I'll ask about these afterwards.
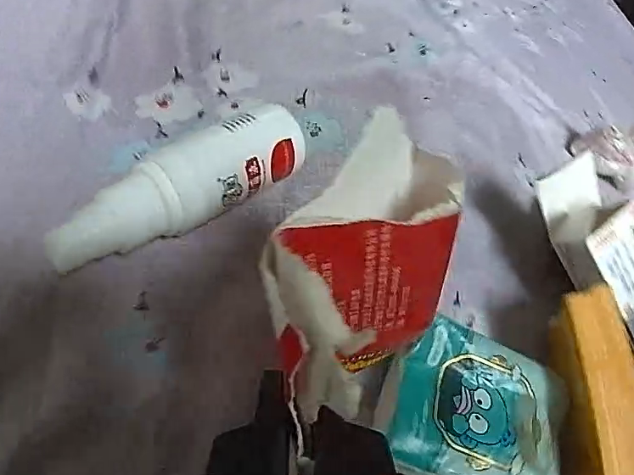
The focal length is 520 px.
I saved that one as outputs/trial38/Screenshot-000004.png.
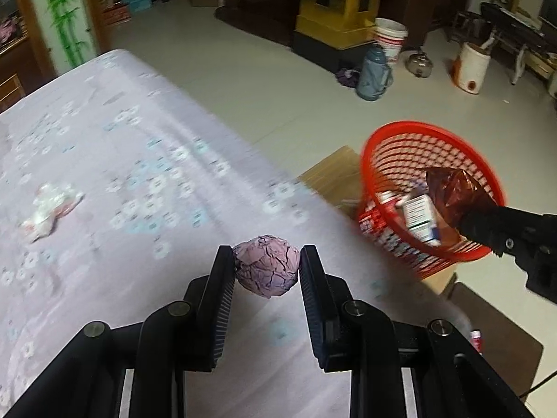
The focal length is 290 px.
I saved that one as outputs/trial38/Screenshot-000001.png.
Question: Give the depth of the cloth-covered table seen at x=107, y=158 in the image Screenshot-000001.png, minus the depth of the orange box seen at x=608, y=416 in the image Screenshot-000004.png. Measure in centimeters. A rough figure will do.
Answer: 20 centimeters

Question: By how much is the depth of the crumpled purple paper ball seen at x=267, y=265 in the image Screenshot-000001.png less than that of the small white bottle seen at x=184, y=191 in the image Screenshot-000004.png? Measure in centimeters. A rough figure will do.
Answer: 6 centimeters

